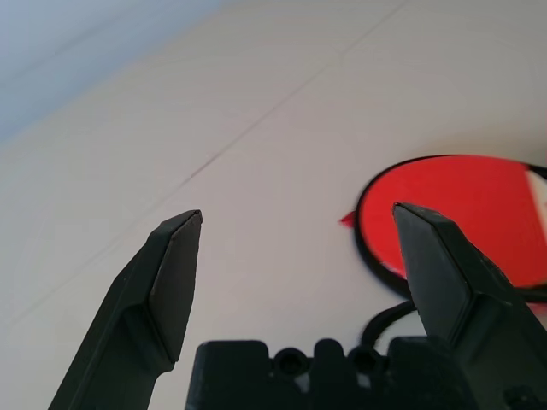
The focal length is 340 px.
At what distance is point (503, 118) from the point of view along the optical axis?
399 millimetres

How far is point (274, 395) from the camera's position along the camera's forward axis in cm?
5.6

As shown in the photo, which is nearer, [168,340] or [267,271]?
[168,340]

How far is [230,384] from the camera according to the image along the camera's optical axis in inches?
2.29

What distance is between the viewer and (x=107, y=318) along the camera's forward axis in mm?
73

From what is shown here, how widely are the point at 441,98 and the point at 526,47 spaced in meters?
0.17

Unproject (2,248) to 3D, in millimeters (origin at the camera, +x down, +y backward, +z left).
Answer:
(57, -453, 367)

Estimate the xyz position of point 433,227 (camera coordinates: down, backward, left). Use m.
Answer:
(0.006, -0.095, -0.045)

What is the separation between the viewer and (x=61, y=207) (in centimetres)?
48.8

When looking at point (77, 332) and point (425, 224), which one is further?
point (77, 332)

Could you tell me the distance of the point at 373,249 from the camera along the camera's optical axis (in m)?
0.30

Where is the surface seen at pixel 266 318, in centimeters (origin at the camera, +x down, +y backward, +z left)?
(9.8, -29.8, 0.6)

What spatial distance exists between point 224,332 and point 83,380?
0.818 feet

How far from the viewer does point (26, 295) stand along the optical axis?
38.2 cm

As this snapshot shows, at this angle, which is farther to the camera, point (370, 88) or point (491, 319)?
point (370, 88)

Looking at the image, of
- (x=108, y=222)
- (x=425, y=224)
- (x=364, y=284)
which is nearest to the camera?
(x=425, y=224)

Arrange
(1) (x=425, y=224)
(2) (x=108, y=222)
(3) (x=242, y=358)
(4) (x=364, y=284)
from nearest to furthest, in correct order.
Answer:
(3) (x=242, y=358) → (1) (x=425, y=224) → (4) (x=364, y=284) → (2) (x=108, y=222)

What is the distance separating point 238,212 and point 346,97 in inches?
10.03

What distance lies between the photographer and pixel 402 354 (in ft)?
0.20

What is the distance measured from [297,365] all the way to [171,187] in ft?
1.39

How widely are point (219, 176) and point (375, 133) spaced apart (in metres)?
0.21

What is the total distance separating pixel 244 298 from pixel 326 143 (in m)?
0.23

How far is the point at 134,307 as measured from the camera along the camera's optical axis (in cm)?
7.5
